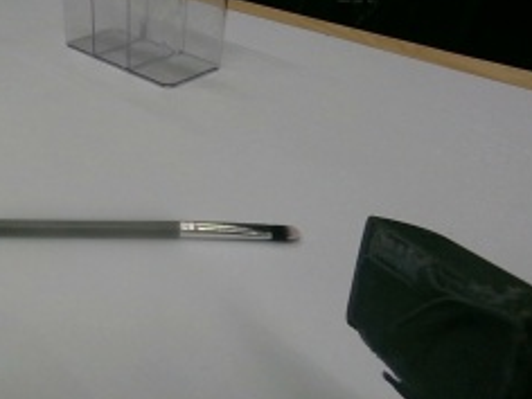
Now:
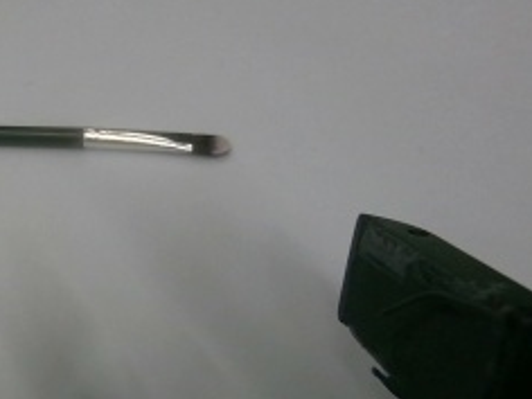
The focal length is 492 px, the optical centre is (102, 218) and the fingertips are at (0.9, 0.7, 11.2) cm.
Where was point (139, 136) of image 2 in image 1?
[226, 228]
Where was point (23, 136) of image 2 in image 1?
[125, 229]
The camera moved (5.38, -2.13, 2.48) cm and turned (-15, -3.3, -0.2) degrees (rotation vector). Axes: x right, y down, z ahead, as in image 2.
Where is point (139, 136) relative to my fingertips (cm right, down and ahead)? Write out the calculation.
Same point in image 1: (226, 228)
Lens distortion: small
Corrected for the turn = (226, 228) rotated by (15, 3.3, 0.2) degrees = (261, 96)
Disparity in x = 261 - 139 = 122 px
Pixels from centre = 261 - 102 = 159 px
Depth = (focal length * move right - pixels from centre * move ahead) / disparity = (492 * 5.38 - 159 * 2.48) / 122 = (2646.96 - 394.32) / 122 = 2252.64 / 122 = 18.5 cm
Right of the camera = (x - centre x) * depth / focal length = (139 - 102) * 18.5 / 492 = 1.4 cm
Down from the camera = (y - centre y) * depth / focal length = (136 - 218) * 18.5 / 492 = -3.1 cm
From the fingertips = (right, down, depth) - fingertips = (1.4, -3.1, 18.5) - (0.9, 0.7, 11.2) = (0.5, -3.8, 7.3) cm
Would closing now pinch that exact spot? no
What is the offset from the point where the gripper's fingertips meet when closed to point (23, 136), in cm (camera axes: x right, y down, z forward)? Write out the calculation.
Same point in image 1: (125, 229)
Lens distortion: small
Corrected for the turn = (125, 229) rotated by (15, 3.3, 0.2) degrees = (155, 98)
Disparity in x = 155 - 23 = 132 px
Pixels from centre = 155 - 102 = 53 px
Depth = (focal length * move right - pixels from centre * move ahead) / disparity = (492 * 5.38 - 53 * 2.48) / 132 = (2646.96 - 131.44) / 132 = 2515.52 / 132 = 19.1 cm
Right of the camera = (x - centre x) * depth / focal length = (23 - 102) * 19.1 / 492 = -3.1 cm
Down from the camera = (y - centre y) * depth / focal length = (136 - 218) * 19.1 / 492 = -3.2 cm
From the fingertips = (right, down, depth) - fingertips = (-3.1, -3.2, 19.1) - (0.9, 0.7, 11.2) = (-4.0, -3.9, 7.9) cm
Would closing now pinch that exact spot? no
